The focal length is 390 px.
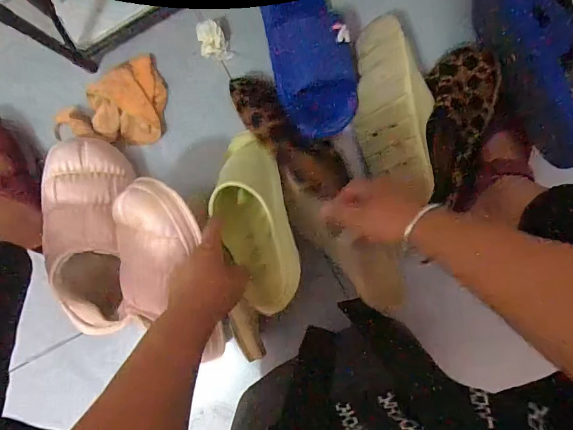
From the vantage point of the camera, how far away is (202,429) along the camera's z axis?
0.604 m

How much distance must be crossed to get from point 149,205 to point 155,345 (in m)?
0.177

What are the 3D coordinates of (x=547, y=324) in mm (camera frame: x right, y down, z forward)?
(173, 72, 259)

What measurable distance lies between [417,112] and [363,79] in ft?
0.306

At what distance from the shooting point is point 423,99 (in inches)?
19.45

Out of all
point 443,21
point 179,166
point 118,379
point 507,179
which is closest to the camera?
point 118,379

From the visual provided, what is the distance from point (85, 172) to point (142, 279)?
17.8 cm

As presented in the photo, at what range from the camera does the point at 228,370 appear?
2.135 feet

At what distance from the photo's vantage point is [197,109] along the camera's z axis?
2.060ft

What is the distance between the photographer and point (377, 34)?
20.18 inches

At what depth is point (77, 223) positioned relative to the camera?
0.517 meters

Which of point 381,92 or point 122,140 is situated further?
point 122,140

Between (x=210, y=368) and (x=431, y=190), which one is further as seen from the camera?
(x=210, y=368)

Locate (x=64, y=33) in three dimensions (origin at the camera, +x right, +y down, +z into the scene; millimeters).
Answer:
(-325, -265, 573)

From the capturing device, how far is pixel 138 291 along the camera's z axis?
0.485 m

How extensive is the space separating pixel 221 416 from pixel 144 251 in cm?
33.0

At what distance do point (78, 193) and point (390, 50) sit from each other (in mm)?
452

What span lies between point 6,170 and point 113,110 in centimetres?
17.7

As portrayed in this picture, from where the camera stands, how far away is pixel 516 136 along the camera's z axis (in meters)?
0.503

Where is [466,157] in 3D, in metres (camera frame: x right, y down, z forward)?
(0.239, -0.077, 0.520)

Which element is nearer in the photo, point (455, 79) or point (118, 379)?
point (118, 379)

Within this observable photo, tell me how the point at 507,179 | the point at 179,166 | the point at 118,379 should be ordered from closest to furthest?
the point at 118,379
the point at 507,179
the point at 179,166

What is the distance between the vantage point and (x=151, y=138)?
0.604 meters
